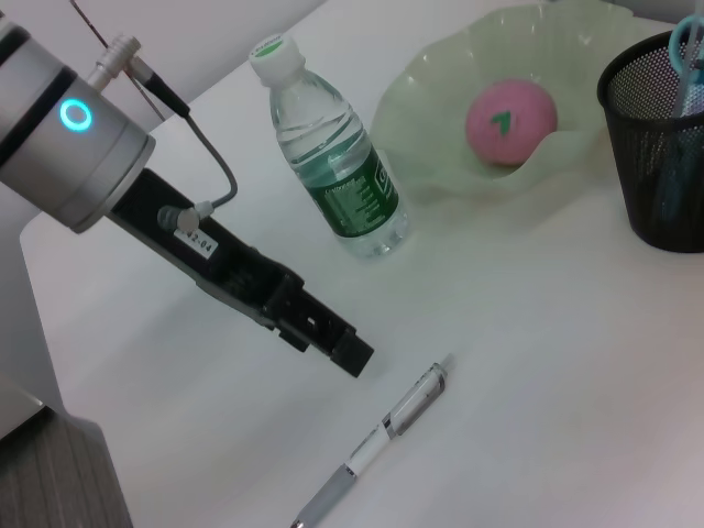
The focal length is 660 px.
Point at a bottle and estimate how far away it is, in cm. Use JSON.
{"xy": [321, 134], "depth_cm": 45.4}
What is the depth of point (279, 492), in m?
0.42
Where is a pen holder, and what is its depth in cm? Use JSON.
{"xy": [658, 149], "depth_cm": 35.6}
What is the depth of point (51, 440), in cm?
177.1
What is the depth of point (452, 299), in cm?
46.2
